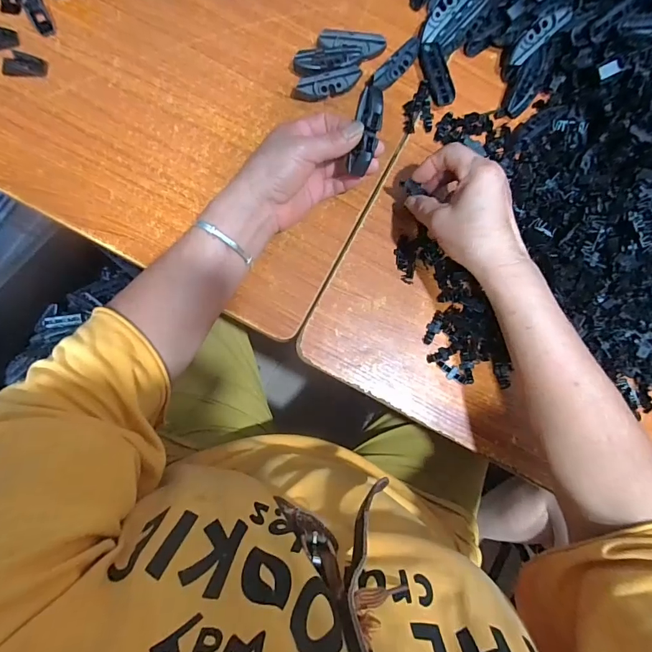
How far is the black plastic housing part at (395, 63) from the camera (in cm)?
42.3
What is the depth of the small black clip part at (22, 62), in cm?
39.8
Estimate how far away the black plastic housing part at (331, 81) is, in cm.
41.5
